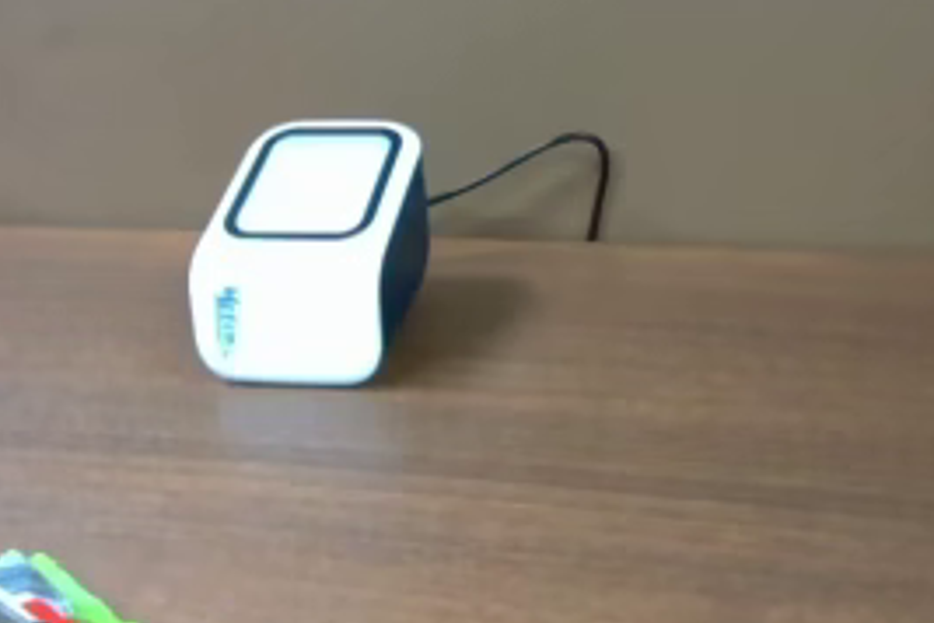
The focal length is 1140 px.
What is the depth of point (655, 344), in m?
0.54
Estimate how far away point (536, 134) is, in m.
0.63
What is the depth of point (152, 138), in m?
0.67
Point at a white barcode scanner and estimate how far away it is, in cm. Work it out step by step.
Pixel: (313, 253)
Edge pixels: (197, 252), (428, 252)
Span in the image = 428 - 197 = 231 px
True span ≈ 10.5 cm
Distance = focal length * true span / span in the image = 1140 * 10.5 / 231 = 51.8 cm
